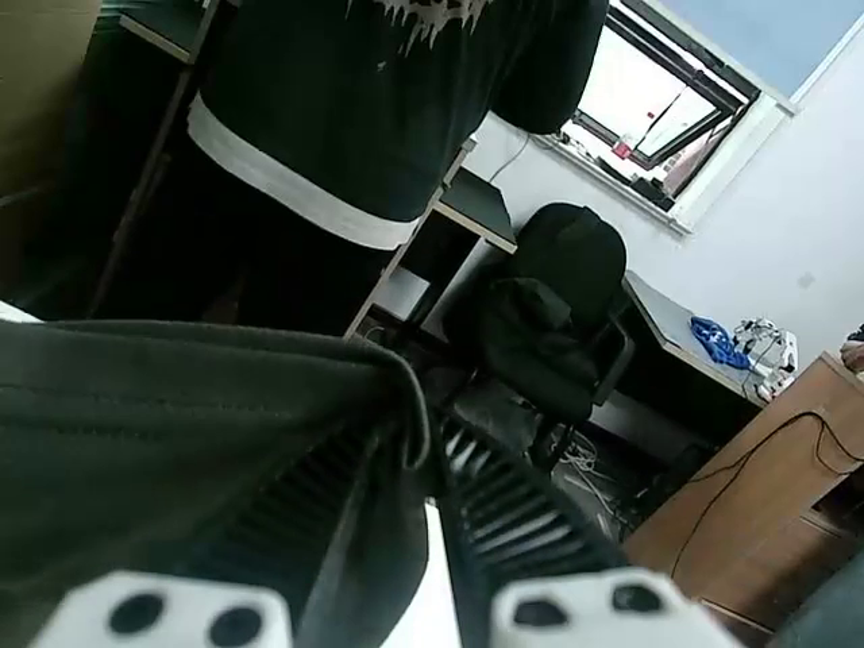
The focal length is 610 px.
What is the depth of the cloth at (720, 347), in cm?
226.7
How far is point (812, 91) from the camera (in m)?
2.02
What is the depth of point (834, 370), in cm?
169.5
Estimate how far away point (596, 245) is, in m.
2.06
